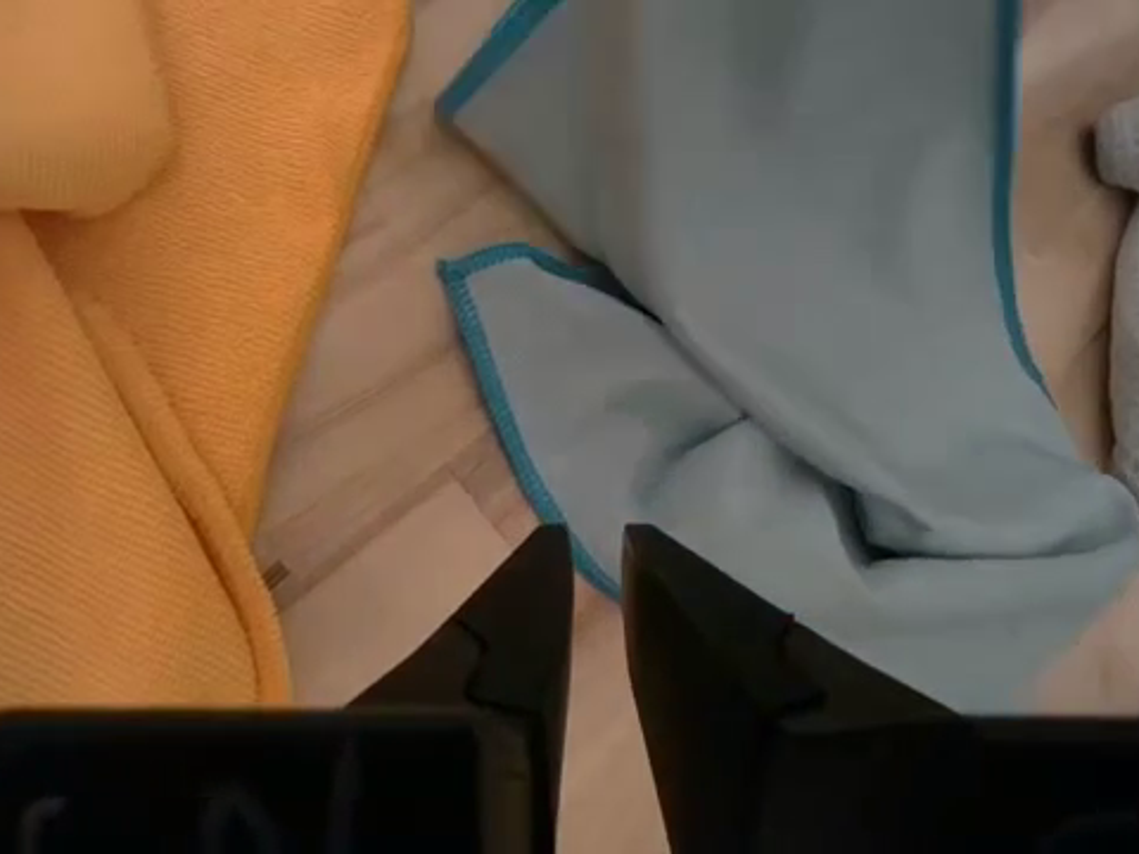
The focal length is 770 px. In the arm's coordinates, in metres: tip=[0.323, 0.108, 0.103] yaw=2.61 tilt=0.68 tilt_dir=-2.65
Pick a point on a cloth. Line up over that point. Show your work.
Cloth: at (36, 359)
Where the gripper would land: (413, 588)
Gap right in the picture ≈ -0.092 m
Gap up in the picture ≈ 0.047 m
Picture right, in the arm's axes = (cos(yaw), sin(yaw)) = (cos(2.61), sin(2.61)) = (-0.862, 0.507)
Picture up, in the arm's axes = (-sin(yaw), cos(yaw)) = (-0.507, -0.862)
Move = gap right × picture right + gap up × picture up = -0.092 × (-0.862, 0.507) + 0.047 × (-0.507, -0.862) = (0.055, -0.087) m
Target = tip + move = (0.323, 0.108) + (0.055, -0.087) = (0.378, 0.021) m
Distance to move = √(0.055² + (-0.087)²) = 0.103 m
Lined up before the move (within 0.02 m)? 0.103 ≥ 0.02, so no
